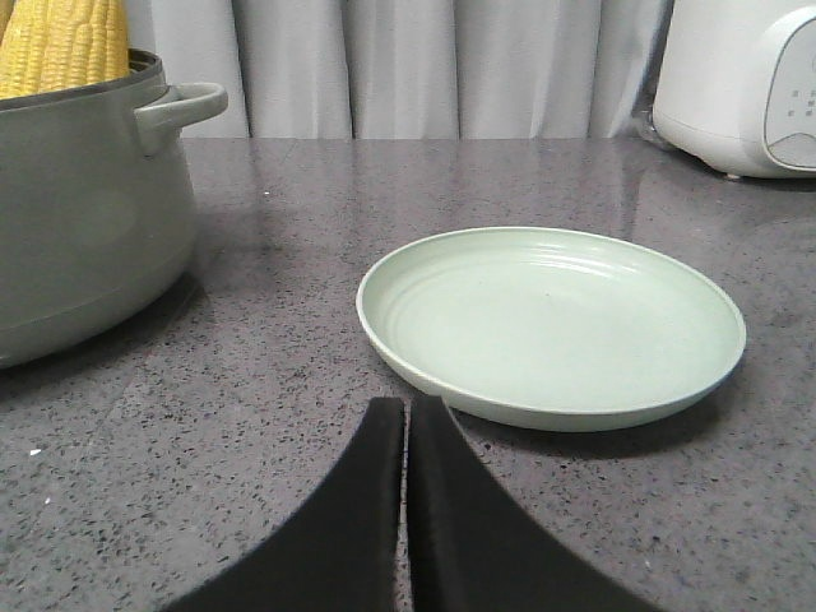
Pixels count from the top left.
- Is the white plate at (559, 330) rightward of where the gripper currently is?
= Yes.
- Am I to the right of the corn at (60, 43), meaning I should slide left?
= Yes.
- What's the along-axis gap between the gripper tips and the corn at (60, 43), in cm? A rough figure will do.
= 29
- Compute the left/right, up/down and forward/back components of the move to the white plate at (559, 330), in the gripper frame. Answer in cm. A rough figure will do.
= right by 9 / down by 8 / forward by 22
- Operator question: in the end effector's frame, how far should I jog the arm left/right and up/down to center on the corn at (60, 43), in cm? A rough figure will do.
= left by 19 / up by 7
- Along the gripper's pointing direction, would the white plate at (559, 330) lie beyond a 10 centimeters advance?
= Yes.
